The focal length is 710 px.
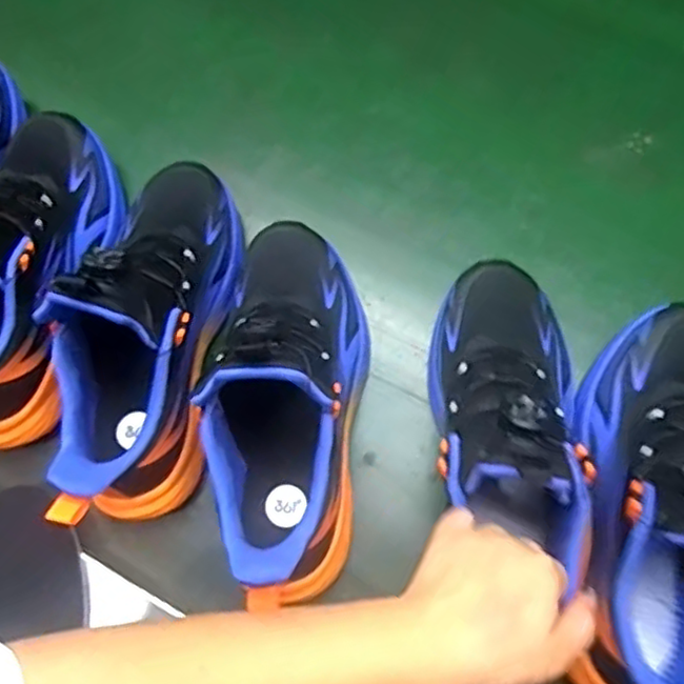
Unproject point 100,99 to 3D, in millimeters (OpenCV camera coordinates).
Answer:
(-225, -226, 659)

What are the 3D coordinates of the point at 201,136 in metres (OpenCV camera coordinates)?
(-0.126, -0.185, 0.635)

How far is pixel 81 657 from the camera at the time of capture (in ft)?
0.850

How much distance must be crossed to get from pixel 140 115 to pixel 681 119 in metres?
0.470

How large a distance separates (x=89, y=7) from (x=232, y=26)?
0.497ft

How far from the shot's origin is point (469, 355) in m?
0.456

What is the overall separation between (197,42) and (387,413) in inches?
15.43

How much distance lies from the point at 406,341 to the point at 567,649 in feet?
0.847

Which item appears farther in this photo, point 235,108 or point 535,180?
point 235,108

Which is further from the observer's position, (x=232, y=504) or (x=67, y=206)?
(x=67, y=206)

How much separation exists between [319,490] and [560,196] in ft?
1.047

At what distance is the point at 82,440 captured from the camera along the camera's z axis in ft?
1.456

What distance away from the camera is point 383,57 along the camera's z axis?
25.17 inches

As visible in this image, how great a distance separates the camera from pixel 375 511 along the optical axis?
502 mm

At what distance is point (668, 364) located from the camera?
46.3 cm

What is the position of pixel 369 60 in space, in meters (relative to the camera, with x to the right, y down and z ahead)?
(0.025, -0.253, 0.636)

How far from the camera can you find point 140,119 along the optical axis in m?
0.652

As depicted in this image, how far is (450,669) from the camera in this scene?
11.93 inches

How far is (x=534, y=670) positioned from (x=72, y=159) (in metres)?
0.471

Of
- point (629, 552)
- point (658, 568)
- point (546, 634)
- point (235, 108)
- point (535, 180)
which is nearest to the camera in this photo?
point (546, 634)

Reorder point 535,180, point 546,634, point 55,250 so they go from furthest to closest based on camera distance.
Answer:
point 535,180 → point 55,250 → point 546,634

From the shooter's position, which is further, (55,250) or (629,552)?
(55,250)

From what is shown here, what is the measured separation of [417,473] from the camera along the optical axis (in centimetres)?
50.2
